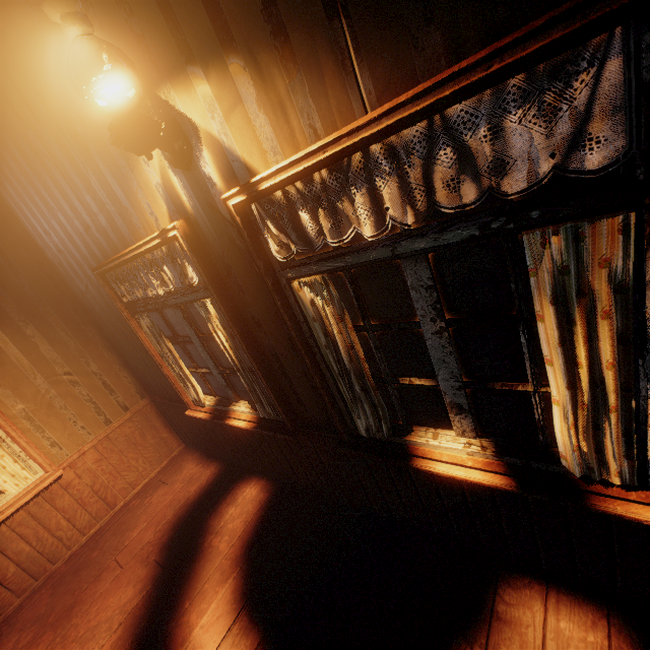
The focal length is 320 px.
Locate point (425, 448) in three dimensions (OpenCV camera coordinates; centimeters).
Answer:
(54, 67, 177)

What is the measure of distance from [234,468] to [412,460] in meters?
2.53

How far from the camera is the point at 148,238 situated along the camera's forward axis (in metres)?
2.06

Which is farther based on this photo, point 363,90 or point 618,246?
point 363,90

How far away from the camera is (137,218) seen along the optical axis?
85.0 inches

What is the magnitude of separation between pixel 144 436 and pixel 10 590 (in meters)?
1.66

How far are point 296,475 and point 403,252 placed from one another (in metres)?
2.46

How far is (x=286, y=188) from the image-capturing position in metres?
1.34

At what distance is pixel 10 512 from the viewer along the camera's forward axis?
10.0ft

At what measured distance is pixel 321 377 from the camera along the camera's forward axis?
1.90 m

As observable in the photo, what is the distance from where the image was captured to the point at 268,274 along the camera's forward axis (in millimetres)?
1652

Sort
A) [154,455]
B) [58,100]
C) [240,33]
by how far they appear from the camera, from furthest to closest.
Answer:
1. [154,455]
2. [58,100]
3. [240,33]

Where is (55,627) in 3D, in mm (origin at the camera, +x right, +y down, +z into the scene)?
(-2287, 2562, 2756)

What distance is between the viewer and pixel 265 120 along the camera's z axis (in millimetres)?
1295

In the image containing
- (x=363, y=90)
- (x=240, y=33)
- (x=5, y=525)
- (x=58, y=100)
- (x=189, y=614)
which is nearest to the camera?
(x=363, y=90)

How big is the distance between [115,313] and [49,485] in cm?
191

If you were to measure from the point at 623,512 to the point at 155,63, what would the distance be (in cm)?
264

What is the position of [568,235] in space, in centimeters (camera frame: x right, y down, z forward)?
(70, -26, 94)

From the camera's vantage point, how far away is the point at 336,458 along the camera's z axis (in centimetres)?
239

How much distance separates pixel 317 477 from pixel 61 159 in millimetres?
3059

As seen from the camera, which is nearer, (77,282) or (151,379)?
(77,282)

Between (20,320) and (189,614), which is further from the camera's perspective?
(20,320)

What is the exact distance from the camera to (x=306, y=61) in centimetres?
110
